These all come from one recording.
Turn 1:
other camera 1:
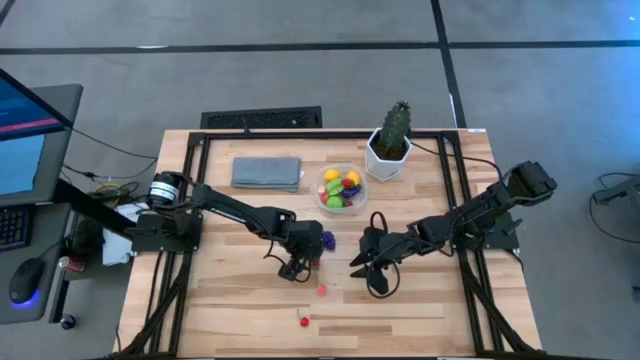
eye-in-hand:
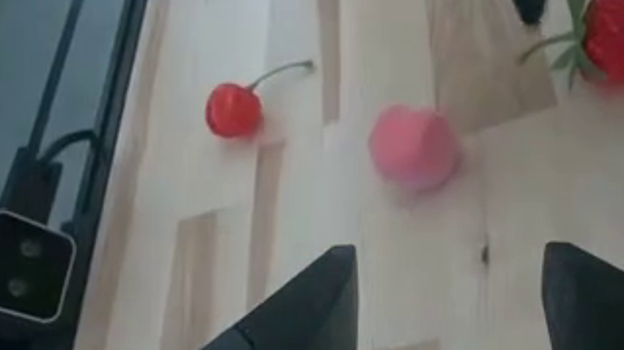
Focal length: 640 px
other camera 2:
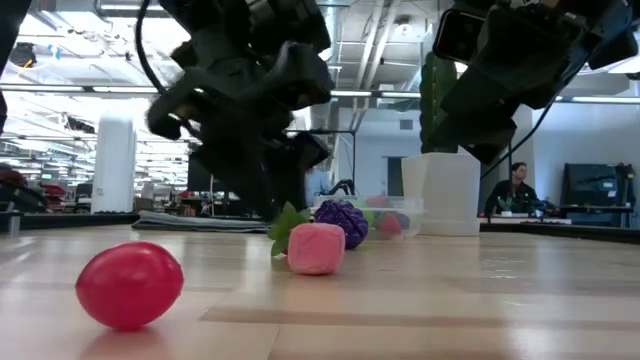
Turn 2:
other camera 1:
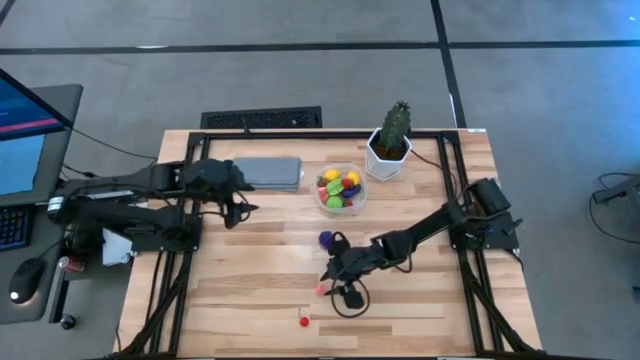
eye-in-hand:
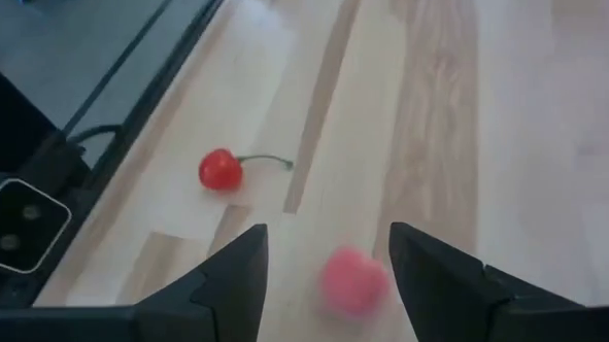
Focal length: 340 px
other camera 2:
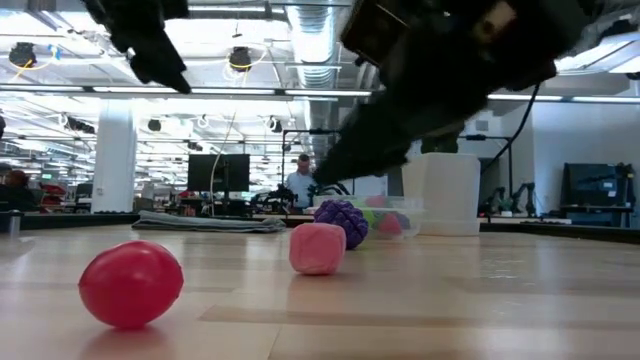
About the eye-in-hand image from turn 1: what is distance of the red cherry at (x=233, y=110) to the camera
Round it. approx. 11 inches
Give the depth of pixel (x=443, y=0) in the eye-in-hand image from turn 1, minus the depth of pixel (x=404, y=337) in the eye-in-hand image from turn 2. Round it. 5 inches
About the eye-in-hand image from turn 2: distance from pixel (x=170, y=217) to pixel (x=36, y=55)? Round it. approx. 110 inches
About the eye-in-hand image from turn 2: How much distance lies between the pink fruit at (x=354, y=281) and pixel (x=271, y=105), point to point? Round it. approx. 6 inches
